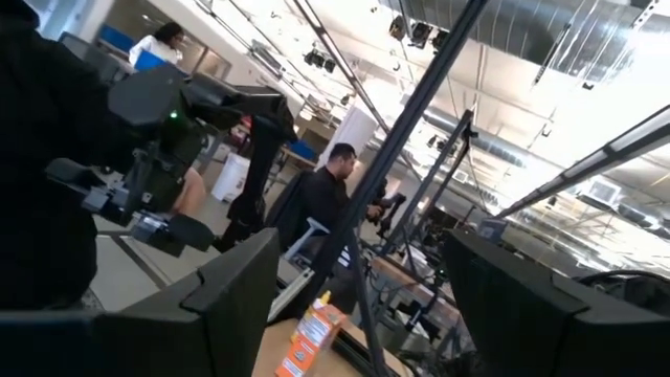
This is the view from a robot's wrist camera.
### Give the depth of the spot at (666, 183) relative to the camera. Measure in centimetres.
372.9 cm

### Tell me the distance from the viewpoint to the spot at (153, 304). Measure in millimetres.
61 mm

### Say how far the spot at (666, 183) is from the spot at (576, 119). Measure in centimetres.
138.7 cm

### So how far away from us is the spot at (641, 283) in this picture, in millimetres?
406 mm

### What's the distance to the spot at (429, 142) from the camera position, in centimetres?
491.7 cm

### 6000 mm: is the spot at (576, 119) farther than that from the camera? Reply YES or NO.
NO

